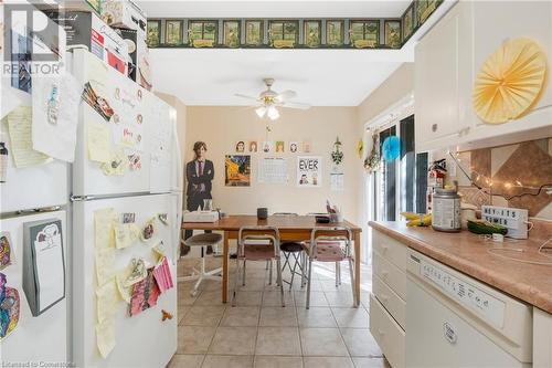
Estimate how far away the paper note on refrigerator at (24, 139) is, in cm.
77.2
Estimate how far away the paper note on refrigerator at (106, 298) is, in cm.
115.6
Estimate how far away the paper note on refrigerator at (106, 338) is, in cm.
115.3
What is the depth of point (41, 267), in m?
0.851
